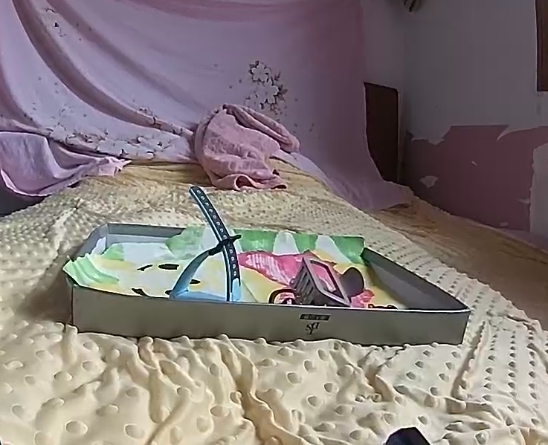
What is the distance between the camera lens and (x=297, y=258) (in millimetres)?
573

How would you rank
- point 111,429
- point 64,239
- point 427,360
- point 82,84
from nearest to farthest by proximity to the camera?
point 111,429
point 427,360
point 64,239
point 82,84

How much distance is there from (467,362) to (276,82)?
1.72 m

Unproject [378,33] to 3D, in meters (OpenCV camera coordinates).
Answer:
(0.524, -0.915, 2.034)

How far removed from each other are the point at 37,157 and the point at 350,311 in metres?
1.30

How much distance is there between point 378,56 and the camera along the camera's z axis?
6.722 ft

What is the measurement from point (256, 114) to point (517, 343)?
4.431 ft

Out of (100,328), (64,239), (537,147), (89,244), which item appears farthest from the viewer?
(537,147)

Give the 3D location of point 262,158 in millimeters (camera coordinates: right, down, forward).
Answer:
(-32, -203, 1451)

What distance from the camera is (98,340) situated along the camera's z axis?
290mm

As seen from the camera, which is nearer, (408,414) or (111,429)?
(111,429)

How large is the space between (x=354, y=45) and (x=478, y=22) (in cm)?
62.3

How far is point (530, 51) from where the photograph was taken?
4.248 ft

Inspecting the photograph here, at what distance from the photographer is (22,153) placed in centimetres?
131.1

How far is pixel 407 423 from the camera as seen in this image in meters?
0.26

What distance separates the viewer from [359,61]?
2.01 meters

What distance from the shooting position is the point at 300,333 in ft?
1.12

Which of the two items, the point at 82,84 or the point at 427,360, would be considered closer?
the point at 427,360

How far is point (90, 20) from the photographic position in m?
1.63

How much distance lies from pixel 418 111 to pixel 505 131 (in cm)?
58.3

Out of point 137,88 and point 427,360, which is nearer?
point 427,360

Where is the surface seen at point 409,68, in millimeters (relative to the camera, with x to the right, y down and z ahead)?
(661, -746, 2049)

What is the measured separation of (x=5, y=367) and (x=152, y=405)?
9.0 cm
